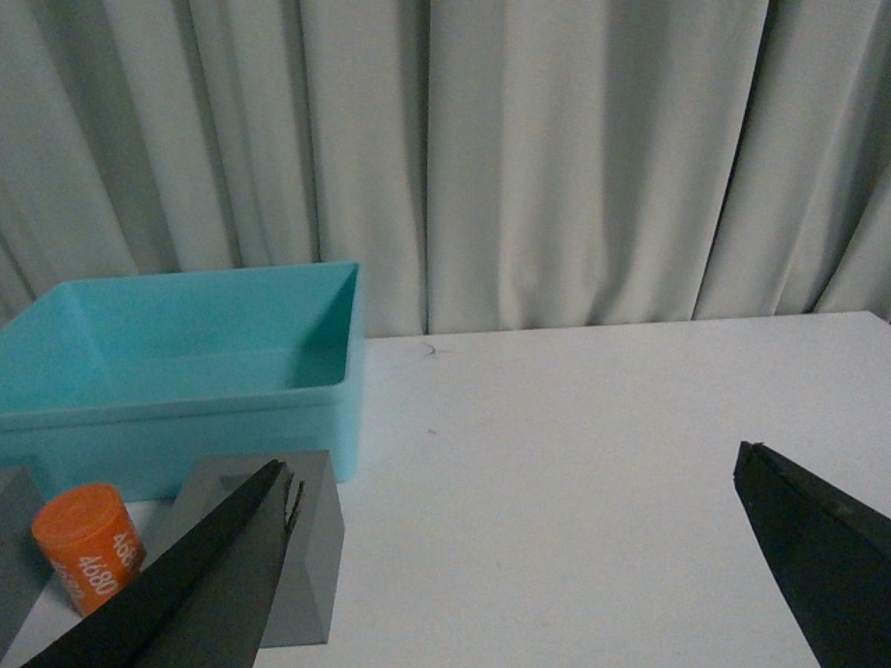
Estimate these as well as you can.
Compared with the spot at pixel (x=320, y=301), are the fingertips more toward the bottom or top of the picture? The fingertips are closer to the bottom edge than the spot at pixel (x=320, y=301).
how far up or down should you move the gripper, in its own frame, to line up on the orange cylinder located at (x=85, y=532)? The up/down move of the end effector in its own frame that lines it up with the orange cylinder located at (x=85, y=532) is 19.1 cm down.
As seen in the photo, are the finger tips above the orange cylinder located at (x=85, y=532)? Yes.
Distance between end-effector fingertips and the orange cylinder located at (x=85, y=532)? Measured from the fingertips, the orange cylinder located at (x=85, y=532) is 32.8 cm away.
